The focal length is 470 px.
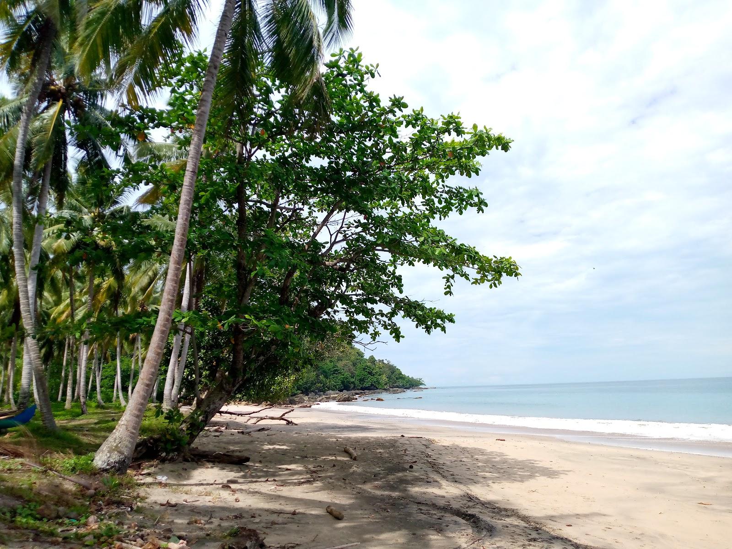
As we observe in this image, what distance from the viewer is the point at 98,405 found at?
2488 centimetres

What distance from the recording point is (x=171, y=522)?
16.4 feet

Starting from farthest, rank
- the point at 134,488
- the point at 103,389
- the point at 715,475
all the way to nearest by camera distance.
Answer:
1. the point at 103,389
2. the point at 715,475
3. the point at 134,488

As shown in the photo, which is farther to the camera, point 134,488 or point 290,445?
point 290,445

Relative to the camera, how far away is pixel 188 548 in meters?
4.21

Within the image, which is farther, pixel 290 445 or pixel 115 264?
pixel 290 445

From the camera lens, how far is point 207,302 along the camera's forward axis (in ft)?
47.7

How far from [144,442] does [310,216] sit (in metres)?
5.48

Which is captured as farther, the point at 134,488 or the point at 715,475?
the point at 715,475

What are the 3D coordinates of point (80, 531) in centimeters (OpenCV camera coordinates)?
(-251, 227, 414)

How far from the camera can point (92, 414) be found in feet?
59.3

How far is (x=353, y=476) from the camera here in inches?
328

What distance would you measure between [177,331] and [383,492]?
13.4ft

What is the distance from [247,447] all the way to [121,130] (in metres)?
7.25

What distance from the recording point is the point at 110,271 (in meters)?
18.5

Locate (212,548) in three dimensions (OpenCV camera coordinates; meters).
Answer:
(-1.39, 2.49, 4.27)

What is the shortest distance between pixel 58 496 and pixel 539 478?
8.22 m

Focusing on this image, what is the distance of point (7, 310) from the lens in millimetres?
24844

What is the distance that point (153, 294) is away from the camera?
2441cm

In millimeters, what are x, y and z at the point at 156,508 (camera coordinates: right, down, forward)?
(-2433, 2726, 5469)

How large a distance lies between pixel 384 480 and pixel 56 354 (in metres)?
33.5

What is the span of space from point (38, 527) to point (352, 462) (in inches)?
250

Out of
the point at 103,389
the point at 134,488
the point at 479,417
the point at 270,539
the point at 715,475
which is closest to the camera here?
the point at 270,539
